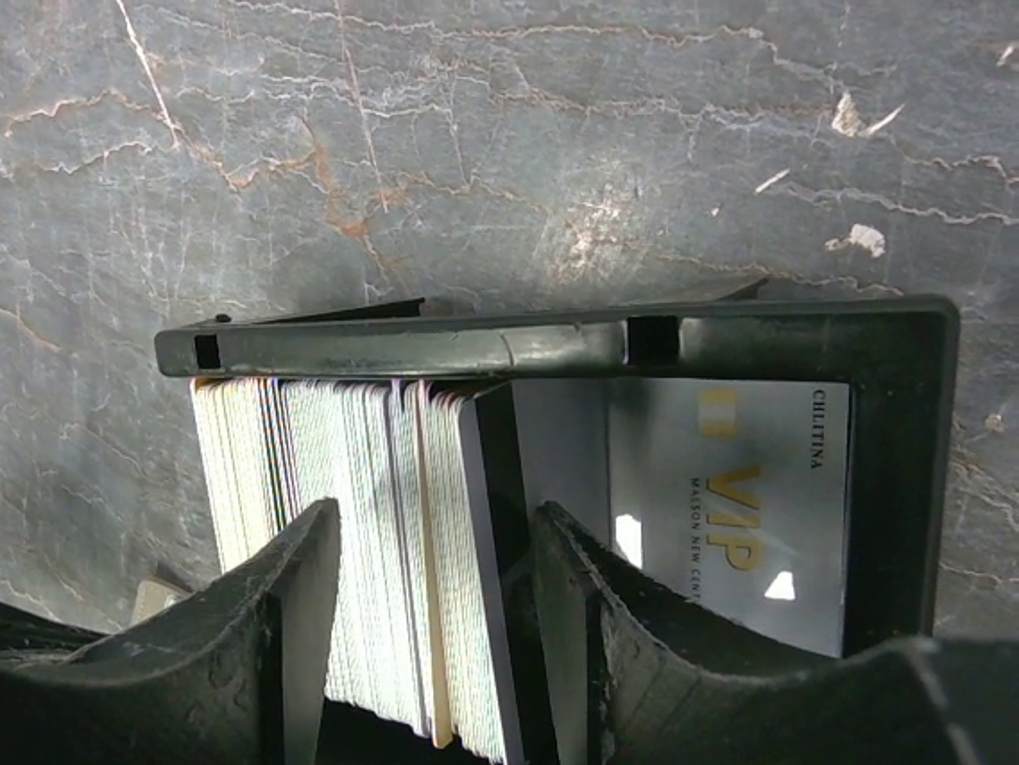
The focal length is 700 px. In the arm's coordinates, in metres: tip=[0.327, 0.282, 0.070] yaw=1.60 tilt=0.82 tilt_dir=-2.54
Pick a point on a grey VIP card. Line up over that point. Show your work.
Grey VIP card: at (735, 511)
Where the gripper would land: (437, 512)
Offset right in the image ≈ 0.054 m
Offset up in the image ≈ -0.007 m
Image right, in the arm's axes = (cos(yaw), sin(yaw)) = (cos(1.60), sin(1.60)) = (-0.029, 1.000)
Image up, in the arm's axes = (-sin(yaw), cos(yaw)) = (-1.000, -0.029)
Move = offset right · image right + offset up · image up = 0.054 · (-0.029, 1.000) + (-0.007) · (-1.000, -0.029) = (0.005, 0.054) m
Goal = tip + move = (0.327, 0.282) + (0.005, 0.054) = (0.332, 0.336) m
Length of the move = √(0.005² + 0.054²) = 0.054 m
Lined up before the move (within 0.02 m)? 0.054 ≥ 0.02, so no
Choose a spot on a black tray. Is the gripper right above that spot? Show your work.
Black tray: at (554, 341)
Where the gripper would land: (437, 512)
Offset right in the image ≈ 0.034 m
Offset up in the image ≈ 0.040 m
Image right, in the arm's axes = (cos(yaw), sin(yaw)) = (cos(1.60), sin(1.60)) = (-0.029, 1.000)
Image up, in the arm's axes = (-sin(yaw), cos(yaw)) = (-1.000, -0.029)
Move = offset right · image right + offset up · image up = 0.034 · (-0.029, 1.000) + 0.040 · (-1.000, -0.029) = (-0.041, 0.033) m
Goal = tip + move = (0.327, 0.282) + (-0.041, 0.033) = (0.286, 0.315) m
Length of the move = √((-0.041)² + 0.033²) = 0.053 m
Lined up (within 0.02 m)? 0.053 ≥ 0.02, so no
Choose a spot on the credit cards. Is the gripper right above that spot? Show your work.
Credit cards: at (355, 466)
Where the gripper would land: (437, 512)
Offset right in the image ≈ -0.023 m
Offset up in the image ≈ 0.007 m
Image right, in the arm's axes = (cos(yaw), sin(yaw)) = (cos(1.60), sin(1.60)) = (-0.029, 1.000)
Image up, in the arm's axes = (-sin(yaw), cos(yaw)) = (-1.000, -0.029)
Move = offset right · image right + offset up · image up = -0.023 · (-0.029, 1.000) + 0.007 · (-1.000, -0.029) = (-0.006, -0.023) m
Goal = tip + move = (0.327, 0.282) + (-0.006, -0.023) = (0.321, 0.259) m
Length of the move = √((-0.006)² + (-0.023)²) = 0.024 m
Lined up (within 0.02 m)? 0.024 ≥ 0.02, so no
